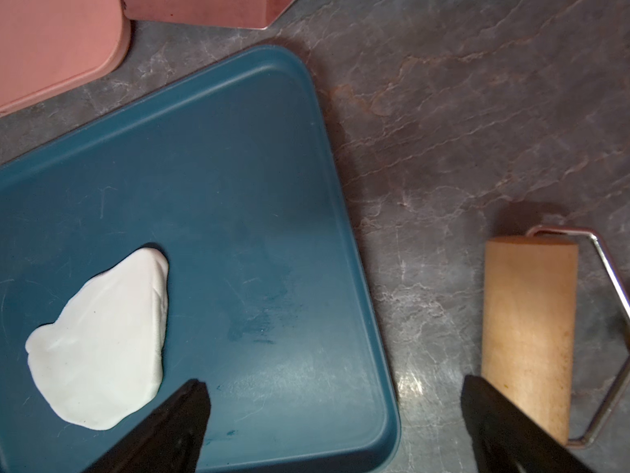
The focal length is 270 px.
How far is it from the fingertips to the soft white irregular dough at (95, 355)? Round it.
Looks like 23 cm.
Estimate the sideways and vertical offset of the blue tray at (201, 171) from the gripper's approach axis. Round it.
It's 10 cm left and 4 cm up.
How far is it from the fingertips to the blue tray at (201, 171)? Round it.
Looks like 17 cm.
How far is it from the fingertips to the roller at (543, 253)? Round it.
Looks like 11 cm.
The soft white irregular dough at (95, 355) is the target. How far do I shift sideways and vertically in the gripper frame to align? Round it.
Move 19 cm left and 9 cm down.
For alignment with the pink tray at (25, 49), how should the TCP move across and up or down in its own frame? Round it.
You'd move 26 cm left and 12 cm up.
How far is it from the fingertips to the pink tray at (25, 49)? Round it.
Looks like 35 cm.
